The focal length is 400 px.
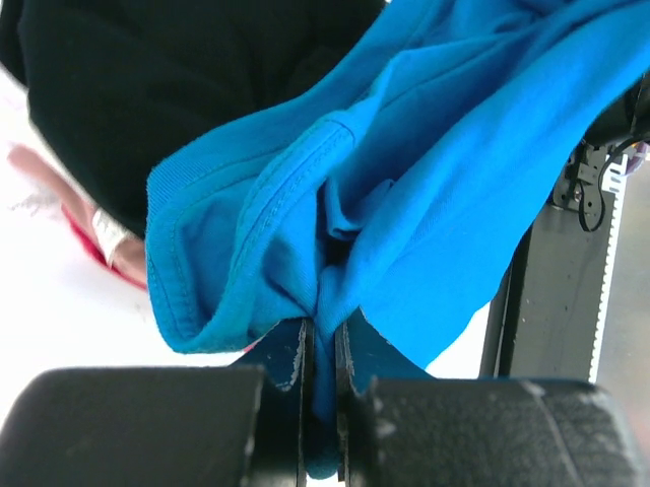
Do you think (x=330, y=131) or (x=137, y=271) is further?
(x=137, y=271)

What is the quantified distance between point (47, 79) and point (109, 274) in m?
0.15

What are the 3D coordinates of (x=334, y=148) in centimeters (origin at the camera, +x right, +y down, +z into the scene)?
(0.1, -2.4, 10.1)

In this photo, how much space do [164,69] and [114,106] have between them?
34 millimetres

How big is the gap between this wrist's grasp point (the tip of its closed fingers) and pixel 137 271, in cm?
16.1

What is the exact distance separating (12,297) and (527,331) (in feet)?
1.50

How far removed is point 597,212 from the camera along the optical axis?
43.4 cm

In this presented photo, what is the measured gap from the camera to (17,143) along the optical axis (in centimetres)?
25.7

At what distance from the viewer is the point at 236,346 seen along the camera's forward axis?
10.5 centimetres

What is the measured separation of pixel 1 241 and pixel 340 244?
269 mm

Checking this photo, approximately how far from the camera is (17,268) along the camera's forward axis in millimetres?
267

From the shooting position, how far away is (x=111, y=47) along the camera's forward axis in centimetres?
18.0

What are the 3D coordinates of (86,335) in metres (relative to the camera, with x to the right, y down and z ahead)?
(-0.175, 0.065, 0.283)

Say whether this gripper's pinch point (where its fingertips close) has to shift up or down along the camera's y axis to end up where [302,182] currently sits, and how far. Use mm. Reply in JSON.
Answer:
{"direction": "up", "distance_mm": 34}

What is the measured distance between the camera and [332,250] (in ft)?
0.37

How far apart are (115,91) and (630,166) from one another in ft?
1.77

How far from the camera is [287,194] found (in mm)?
95

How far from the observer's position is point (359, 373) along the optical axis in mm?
71

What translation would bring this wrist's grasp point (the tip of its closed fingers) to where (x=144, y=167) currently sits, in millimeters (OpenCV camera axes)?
(-81, -53, 27)

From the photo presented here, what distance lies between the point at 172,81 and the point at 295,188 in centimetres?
13.7

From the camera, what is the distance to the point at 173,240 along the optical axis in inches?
4.35

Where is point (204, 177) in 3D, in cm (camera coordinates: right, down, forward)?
(-3.6, -2.0, 11.5)

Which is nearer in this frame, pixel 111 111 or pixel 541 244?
pixel 111 111

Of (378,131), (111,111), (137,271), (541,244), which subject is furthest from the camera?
(541,244)

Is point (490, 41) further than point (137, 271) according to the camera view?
No

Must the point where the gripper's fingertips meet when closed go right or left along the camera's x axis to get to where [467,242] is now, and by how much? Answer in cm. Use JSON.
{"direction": "right", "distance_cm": 5.5}

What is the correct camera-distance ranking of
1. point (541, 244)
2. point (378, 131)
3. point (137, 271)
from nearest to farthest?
1. point (378, 131)
2. point (137, 271)
3. point (541, 244)
